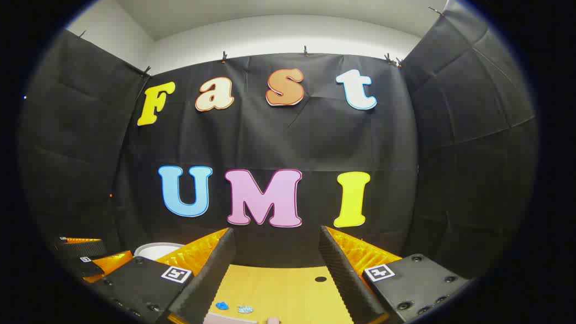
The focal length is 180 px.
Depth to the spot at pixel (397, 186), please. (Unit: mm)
~905mm
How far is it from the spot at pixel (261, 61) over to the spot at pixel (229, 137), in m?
~0.616m
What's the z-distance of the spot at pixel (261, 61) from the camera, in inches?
~38.1in
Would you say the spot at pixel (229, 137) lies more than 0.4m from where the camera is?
yes
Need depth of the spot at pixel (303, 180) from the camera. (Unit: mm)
~892mm
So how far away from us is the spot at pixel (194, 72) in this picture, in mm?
~964mm
